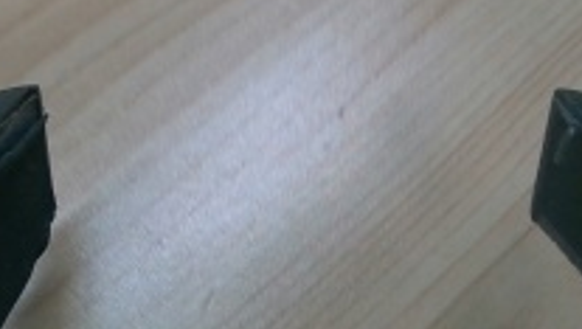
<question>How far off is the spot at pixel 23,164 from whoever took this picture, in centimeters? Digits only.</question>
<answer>8.7</answer>
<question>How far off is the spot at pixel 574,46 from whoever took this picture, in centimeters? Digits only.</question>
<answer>15.7</answer>
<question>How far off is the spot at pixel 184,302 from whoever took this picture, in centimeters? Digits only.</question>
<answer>11.4</answer>
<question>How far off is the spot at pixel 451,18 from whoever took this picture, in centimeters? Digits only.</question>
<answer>15.5</answer>
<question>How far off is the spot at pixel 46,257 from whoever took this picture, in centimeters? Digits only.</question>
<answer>11.2</answer>
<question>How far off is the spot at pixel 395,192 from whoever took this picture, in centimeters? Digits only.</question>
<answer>13.0</answer>
